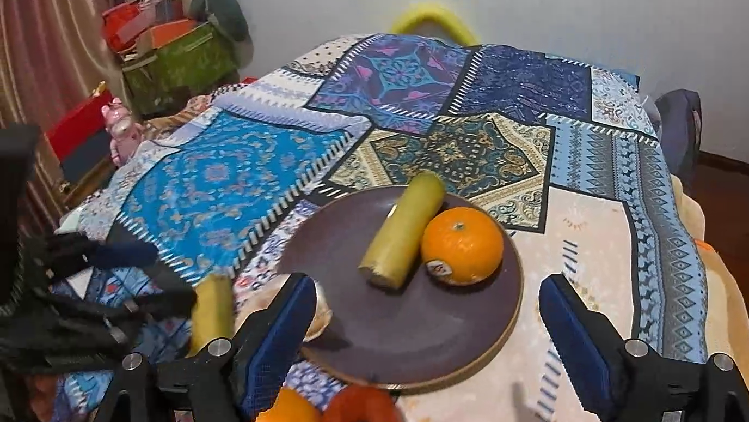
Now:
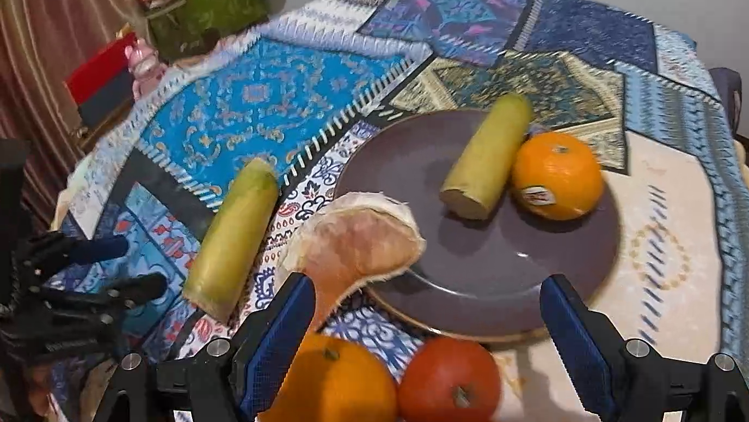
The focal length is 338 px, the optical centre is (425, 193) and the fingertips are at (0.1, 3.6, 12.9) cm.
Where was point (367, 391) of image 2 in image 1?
out of view
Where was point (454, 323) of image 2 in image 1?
[367, 374]
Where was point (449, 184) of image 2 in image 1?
[363, 262]
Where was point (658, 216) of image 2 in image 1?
[568, 270]
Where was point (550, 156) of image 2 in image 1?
[448, 234]
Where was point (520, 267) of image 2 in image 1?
[427, 326]
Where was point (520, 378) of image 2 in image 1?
[426, 417]
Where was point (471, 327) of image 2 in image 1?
[381, 377]
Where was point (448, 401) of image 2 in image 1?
out of view
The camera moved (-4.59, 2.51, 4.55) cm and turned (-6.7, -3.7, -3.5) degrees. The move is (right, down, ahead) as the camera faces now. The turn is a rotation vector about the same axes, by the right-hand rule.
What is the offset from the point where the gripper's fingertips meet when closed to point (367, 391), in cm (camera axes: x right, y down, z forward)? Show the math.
Match in image 1: out of view, so can't triangulate
Estimated depth ≈ 11.9 cm
Right of the camera ≈ -2.4 cm
Down from the camera ≈ 8.0 cm
Offset = (right, down, depth) - fingertips = (-2.4, 8.0, 11.9) - (0.1, 3.6, 12.9) = (-2.5, 4.4, -1.0) cm
Between the fingers? no
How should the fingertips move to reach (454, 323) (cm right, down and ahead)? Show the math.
Match in image 1: (367, 374)
Lens distortion: too large to triangulate
Estimated depth ≈ 16.2 cm
Right of the camera ≈ 1.5 cm
Down from the camera ≈ 6.6 cm
Offset = (right, down, depth) - fingertips = (1.5, 6.6, 16.2) - (0.1, 3.6, 12.9) = (1.4, 3.0, 3.3) cm
Between the fingers? no
